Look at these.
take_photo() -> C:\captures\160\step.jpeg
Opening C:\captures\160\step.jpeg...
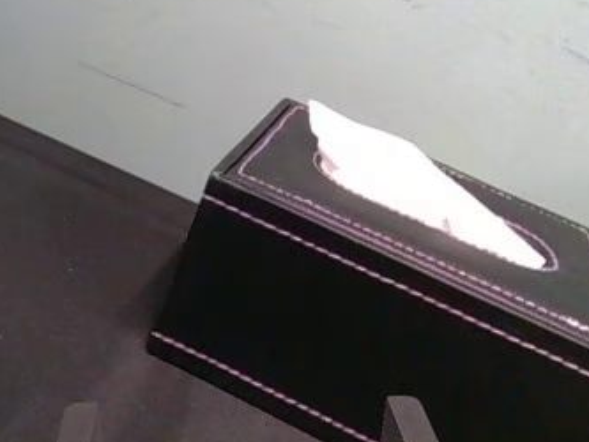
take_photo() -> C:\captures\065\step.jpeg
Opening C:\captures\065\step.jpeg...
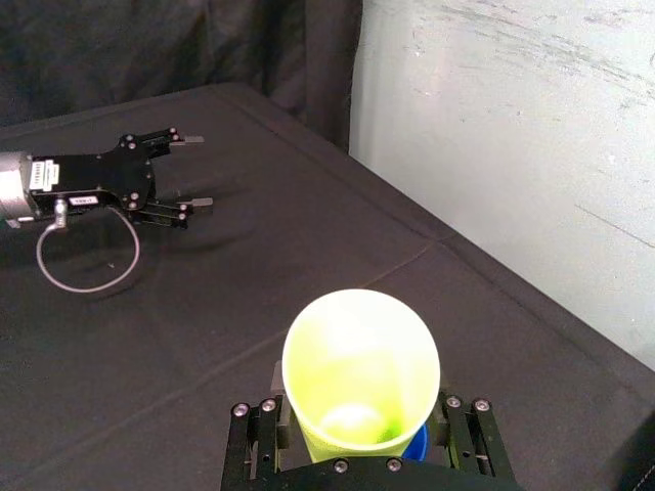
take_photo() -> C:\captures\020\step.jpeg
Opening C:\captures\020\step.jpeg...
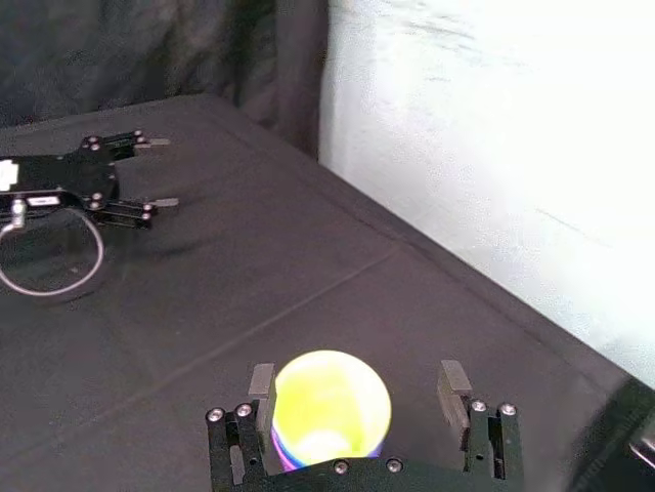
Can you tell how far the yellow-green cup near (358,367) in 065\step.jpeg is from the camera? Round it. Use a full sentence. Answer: The distance from the camera to the yellow-green cup near (358,367) in 065\step.jpeg is 7 inches.
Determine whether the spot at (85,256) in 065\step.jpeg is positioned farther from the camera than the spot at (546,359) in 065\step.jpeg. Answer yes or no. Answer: Yes.
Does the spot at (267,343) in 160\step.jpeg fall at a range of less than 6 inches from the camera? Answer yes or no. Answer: No.
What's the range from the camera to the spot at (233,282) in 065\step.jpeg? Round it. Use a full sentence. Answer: Looking through the camera, the spot at (233,282) in 065\step.jpeg is about 17 inches away.
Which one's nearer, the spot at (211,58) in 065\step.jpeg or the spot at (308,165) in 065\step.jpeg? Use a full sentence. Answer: Between the spot at (211,58) in 065\step.jpeg and the spot at (308,165) in 065\step.jpeg, the one that comes first in depth is the spot at (308,165) in 065\step.jpeg.
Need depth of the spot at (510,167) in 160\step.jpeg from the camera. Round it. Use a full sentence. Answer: The spot at (510,167) in 160\step.jpeg has a depth from the camera of 25 inches.
